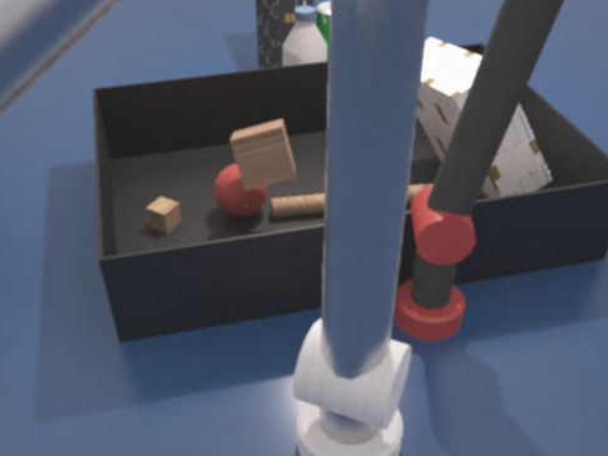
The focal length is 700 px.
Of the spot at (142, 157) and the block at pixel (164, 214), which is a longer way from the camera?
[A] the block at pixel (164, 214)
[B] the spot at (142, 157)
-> [B]
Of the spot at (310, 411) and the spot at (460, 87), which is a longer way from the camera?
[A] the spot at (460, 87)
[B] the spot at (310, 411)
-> [A]
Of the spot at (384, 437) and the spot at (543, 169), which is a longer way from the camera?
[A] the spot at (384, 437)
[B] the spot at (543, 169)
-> [B]
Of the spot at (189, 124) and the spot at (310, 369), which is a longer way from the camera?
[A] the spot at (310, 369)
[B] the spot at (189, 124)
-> [B]
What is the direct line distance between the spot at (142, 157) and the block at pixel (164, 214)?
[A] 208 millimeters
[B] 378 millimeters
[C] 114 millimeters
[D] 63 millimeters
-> [A]
